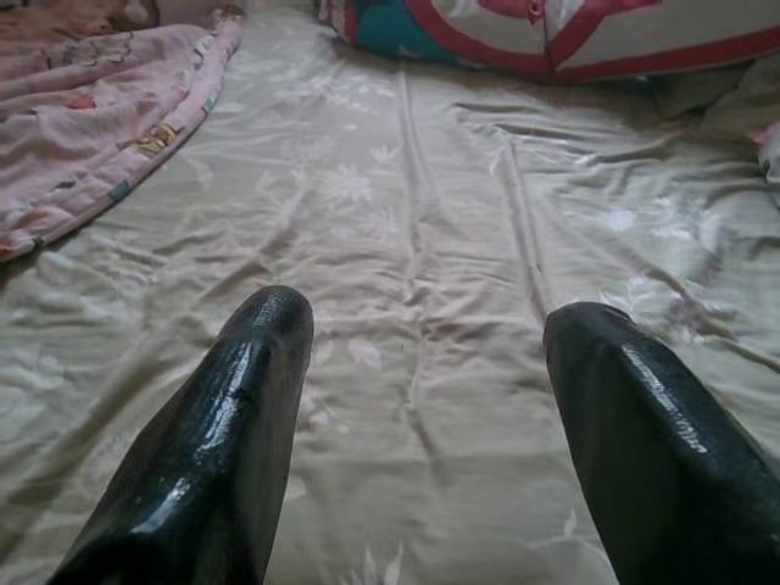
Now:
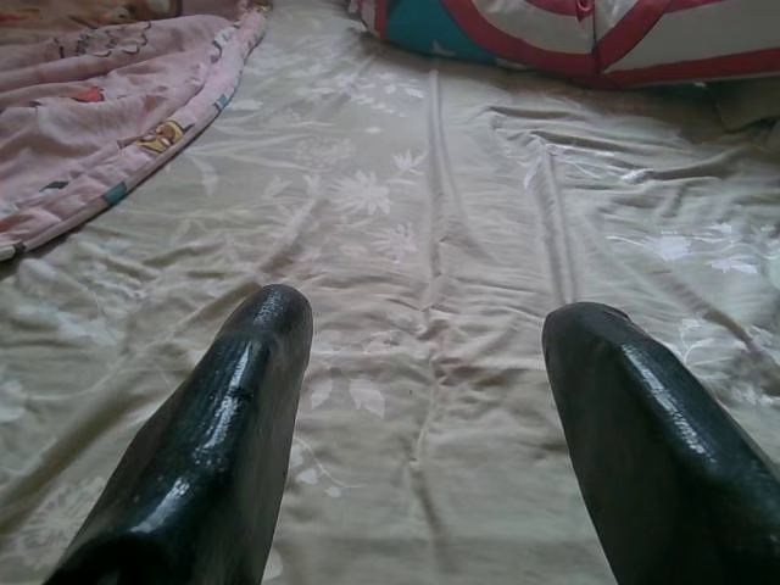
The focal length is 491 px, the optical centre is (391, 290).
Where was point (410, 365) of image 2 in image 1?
[399, 325]
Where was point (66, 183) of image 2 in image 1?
[73, 183]
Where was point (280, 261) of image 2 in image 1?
[278, 244]
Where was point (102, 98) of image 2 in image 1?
[94, 105]
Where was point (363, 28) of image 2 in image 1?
[334, 34]
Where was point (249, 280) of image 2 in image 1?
[251, 262]
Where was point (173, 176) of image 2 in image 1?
[171, 174]
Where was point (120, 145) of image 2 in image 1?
[118, 148]
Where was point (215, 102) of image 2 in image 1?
[202, 106]
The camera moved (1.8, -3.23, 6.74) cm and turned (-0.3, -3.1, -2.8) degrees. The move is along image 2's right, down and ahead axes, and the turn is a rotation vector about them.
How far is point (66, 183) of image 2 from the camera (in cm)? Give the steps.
Same point in image 1: (73, 183)
Lens distortion: small
Corrected for the turn = (73, 183) rotated by (0.3, 3.1, 2.8) degrees = (115, 169)
Disparity in x = 115 - 66 = 49 px
Pixels from centre = 115 - 391 = -276 px
Depth = (focal length × move right - pixels from centre × move ahead) / disparity = (491 × 1.8 - (-276) × 6.74) / 49 = (883.8 - (-1860.24)) / 49 = 2744.04 / 49 = 56.0 cm
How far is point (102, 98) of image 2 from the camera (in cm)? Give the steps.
Same point in image 1: (94, 105)
Lens distortion: small
Corrected for the turn = (94, 105) rotated by (0.3, 3.1, 2.8) degrees = (138, 94)
Disparity in x = 138 - 102 = 36 px
Pixels from centre = 138 - 391 = -253 px
Depth = (focal length × move right - pixels from centre × move ahead) / disparity = (491 × 1.8 - (-253) × 6.74) / 36 = (883.8 - (-1705.22)) / 36 = 2589.02 / 36 = 71.9 cm
